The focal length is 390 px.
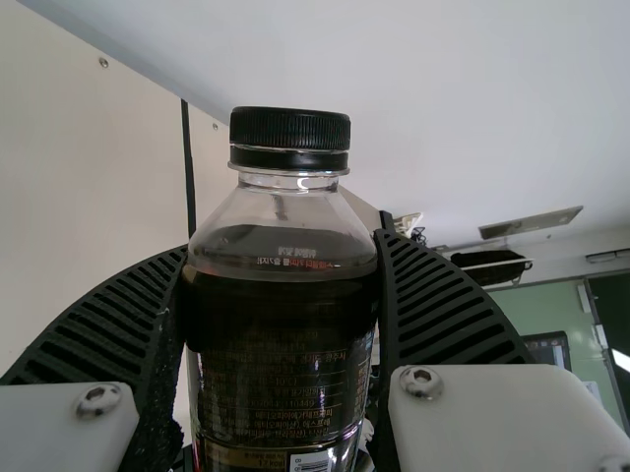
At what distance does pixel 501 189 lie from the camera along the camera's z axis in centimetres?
137.8

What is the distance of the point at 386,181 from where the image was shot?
126.0cm

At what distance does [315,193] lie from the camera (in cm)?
10.9

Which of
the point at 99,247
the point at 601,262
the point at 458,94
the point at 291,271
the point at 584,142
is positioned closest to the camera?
the point at 291,271

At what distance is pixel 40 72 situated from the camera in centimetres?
47.6

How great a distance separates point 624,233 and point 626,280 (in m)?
0.47

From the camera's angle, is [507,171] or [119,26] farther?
[507,171]

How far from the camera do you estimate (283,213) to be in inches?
4.13

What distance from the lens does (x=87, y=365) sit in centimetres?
7.6

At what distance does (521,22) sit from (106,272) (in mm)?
760

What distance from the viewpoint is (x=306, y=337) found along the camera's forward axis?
9.7 centimetres

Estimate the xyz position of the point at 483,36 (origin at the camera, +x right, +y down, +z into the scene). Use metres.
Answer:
(0.298, -0.342, 0.672)

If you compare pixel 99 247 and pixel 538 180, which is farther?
pixel 538 180

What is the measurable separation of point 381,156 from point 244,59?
510 mm

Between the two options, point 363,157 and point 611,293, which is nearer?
point 363,157

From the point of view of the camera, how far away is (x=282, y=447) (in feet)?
0.34

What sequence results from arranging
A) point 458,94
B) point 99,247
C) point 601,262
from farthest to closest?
point 601,262, point 458,94, point 99,247

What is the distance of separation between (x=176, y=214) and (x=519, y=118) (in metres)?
0.82

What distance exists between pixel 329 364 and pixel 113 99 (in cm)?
60.0

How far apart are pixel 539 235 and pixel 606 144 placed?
1203 mm

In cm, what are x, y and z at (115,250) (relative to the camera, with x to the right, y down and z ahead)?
(-27.5, 2.8, 52.7)

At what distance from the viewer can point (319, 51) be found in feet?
2.31

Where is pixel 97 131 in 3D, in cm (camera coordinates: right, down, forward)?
(-30.4, -13.9, 53.4)
